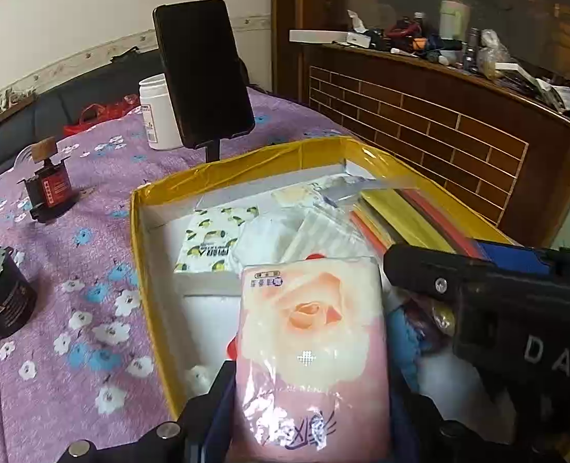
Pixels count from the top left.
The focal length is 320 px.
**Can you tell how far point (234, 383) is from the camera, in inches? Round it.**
4 inches.

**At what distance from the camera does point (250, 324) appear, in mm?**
110 millimetres.

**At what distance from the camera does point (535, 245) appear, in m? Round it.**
0.69 metres.

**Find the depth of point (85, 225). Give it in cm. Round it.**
29 centimetres.

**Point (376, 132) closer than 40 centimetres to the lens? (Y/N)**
N.

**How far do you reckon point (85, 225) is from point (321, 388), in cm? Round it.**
30 centimetres.

